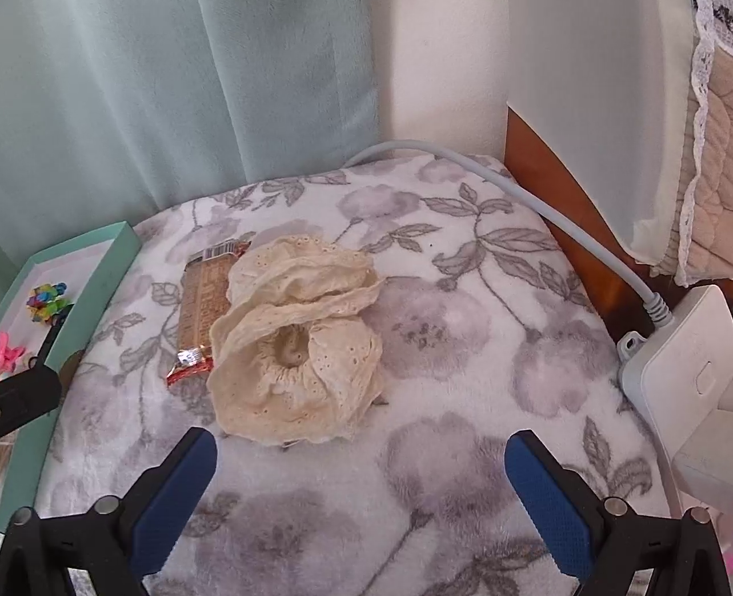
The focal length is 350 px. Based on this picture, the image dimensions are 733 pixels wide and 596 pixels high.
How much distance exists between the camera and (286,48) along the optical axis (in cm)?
20.9

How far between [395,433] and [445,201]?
174 millimetres

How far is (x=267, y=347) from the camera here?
0.523 ft

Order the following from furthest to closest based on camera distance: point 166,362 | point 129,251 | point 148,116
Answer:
point 129,251 > point 148,116 > point 166,362

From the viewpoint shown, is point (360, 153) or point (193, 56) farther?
point (360, 153)

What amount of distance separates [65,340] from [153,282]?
9.0cm

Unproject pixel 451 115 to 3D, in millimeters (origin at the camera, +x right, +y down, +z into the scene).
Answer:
(79, -172, 290)

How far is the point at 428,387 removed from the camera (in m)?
0.159

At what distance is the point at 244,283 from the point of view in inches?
6.89

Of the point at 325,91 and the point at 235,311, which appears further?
the point at 325,91

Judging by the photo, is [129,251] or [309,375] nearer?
[309,375]

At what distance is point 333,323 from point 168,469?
0.096 m

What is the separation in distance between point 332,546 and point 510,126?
32.2 centimetres

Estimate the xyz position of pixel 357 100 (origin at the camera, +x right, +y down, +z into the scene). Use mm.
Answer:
(-7, -166, 262)

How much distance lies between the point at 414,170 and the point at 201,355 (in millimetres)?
222

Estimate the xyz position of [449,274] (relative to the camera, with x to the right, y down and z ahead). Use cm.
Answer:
(4.9, -1.4, 20.3)

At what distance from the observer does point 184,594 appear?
0.100m

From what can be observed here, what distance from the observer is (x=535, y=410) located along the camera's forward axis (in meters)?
0.142

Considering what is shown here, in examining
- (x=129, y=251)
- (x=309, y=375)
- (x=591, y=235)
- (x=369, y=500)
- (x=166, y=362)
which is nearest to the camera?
(x=369, y=500)

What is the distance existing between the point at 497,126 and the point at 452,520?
0.322m

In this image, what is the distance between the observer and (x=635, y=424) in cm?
12.5

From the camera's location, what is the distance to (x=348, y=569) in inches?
4.27

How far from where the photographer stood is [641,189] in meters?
0.124
